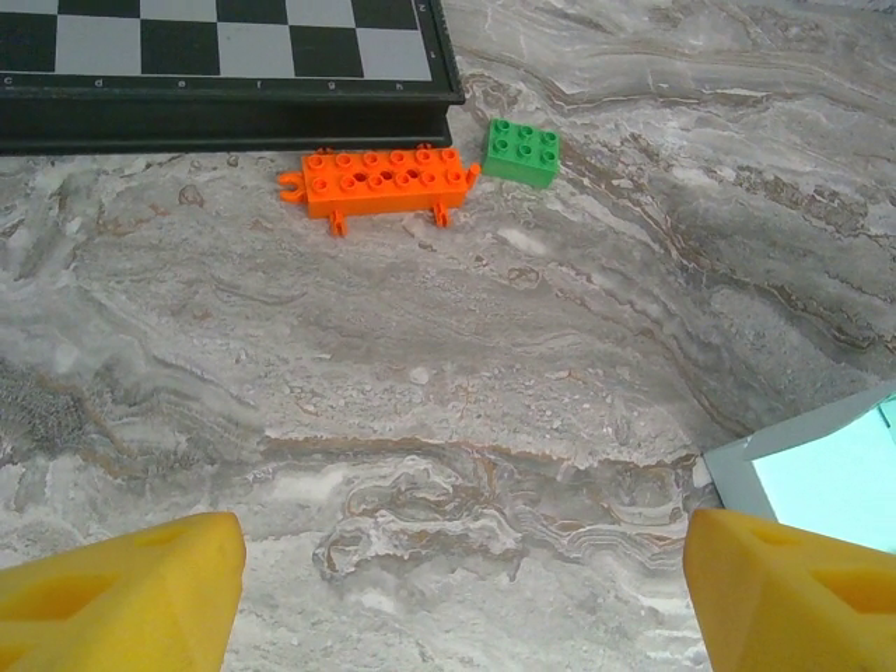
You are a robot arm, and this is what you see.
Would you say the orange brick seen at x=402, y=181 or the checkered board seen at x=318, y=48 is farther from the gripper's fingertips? the checkered board
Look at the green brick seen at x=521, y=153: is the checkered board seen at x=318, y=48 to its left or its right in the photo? left
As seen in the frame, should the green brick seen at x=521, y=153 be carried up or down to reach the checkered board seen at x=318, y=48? up
